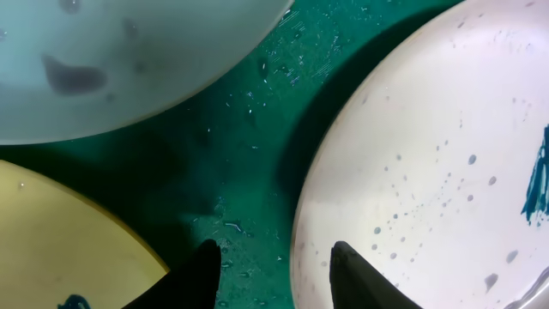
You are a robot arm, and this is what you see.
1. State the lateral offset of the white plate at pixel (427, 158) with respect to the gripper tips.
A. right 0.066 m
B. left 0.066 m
A
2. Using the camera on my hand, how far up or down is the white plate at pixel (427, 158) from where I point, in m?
Up 0.018 m
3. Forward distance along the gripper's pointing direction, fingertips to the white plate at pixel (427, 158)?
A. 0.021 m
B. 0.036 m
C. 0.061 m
B
